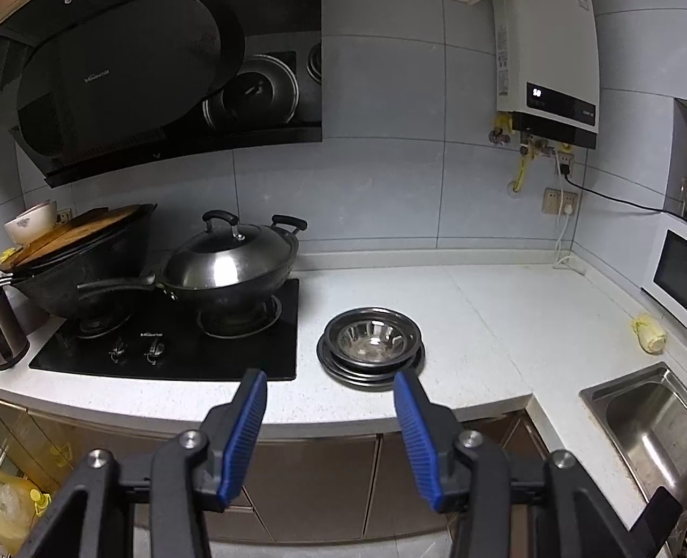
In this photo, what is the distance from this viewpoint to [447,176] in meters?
0.880

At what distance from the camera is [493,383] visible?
53.5 centimetres

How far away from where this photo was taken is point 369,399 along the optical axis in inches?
20.46

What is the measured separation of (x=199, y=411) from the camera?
0.478m

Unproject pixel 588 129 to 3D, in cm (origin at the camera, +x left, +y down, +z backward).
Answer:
(-71.5, -44.1, -68.3)

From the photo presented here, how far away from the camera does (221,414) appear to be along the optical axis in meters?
0.089

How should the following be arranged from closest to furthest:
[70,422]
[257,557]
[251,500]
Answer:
[70,422] < [251,500] < [257,557]

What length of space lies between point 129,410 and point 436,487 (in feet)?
1.933

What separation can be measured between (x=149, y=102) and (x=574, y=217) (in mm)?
1296

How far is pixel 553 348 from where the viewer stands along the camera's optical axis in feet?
2.012

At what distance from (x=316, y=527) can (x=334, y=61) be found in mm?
1260

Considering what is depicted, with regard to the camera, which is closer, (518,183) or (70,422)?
(70,422)

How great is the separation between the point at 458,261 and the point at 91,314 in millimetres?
1046

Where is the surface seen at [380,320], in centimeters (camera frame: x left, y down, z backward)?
(-7.4, 8.2, -64.3)

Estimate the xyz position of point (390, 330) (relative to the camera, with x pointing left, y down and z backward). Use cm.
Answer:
(-9.1, 10.0, -62.6)

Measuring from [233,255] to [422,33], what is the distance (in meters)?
0.755

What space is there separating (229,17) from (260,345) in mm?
647

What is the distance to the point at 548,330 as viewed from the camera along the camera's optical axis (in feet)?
2.220

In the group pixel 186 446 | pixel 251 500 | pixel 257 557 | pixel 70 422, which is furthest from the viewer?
pixel 257 557

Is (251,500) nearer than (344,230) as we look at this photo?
Yes

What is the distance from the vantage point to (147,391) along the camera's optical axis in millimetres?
503

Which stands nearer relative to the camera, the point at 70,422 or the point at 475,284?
the point at 70,422

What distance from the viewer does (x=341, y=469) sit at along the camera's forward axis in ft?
1.845
